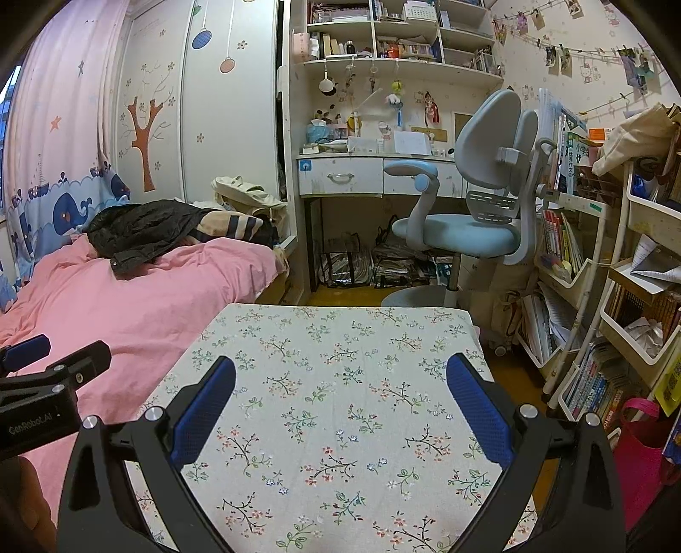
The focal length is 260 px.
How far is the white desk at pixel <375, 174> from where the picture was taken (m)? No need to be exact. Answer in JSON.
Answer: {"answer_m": 1.17}
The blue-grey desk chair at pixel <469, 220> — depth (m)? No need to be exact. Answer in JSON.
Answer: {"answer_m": 0.71}
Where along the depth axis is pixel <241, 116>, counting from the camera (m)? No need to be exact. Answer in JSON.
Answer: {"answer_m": 1.04}
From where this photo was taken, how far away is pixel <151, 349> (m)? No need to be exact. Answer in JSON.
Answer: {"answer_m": 0.35}
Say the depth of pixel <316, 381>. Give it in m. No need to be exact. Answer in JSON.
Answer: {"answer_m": 0.35}
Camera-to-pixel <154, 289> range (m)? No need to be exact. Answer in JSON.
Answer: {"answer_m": 0.50}
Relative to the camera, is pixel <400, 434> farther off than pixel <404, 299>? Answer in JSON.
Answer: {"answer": false}
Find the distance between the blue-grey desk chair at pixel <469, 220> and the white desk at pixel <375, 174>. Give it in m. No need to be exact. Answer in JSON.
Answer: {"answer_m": 0.61}
